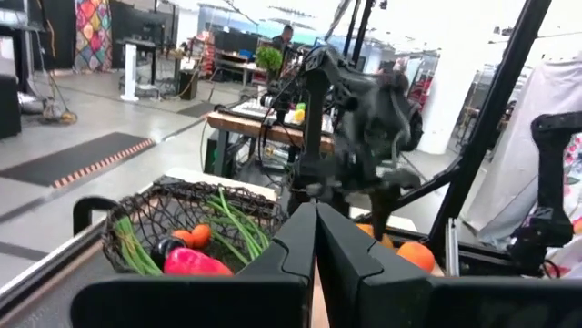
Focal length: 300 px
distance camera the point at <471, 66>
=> From the lens, the point at <471, 66> is about 4.647 metres away.
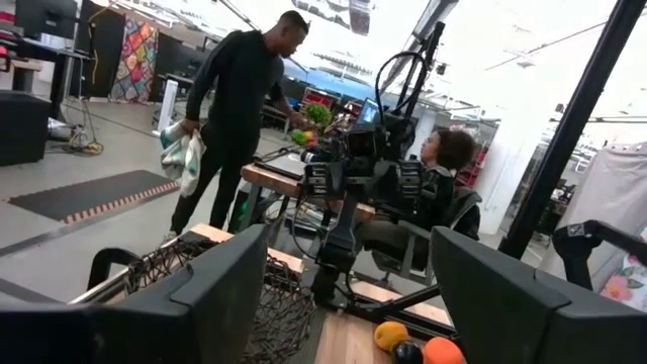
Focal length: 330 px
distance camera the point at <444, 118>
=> From the lens, the point at <444, 118> is about 5.383 metres away.
